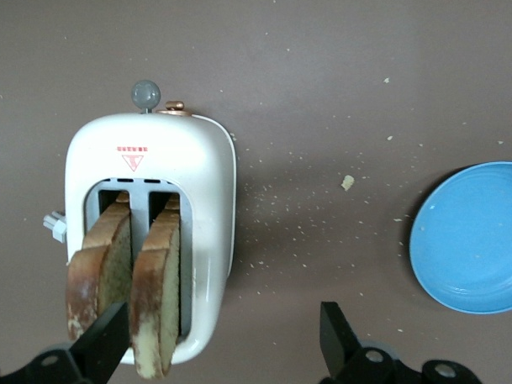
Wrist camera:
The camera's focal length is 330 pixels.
the blue plate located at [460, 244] left/right from fingers = 0.287m to the right.
the blue plate depth (from camera) = 0.418m.
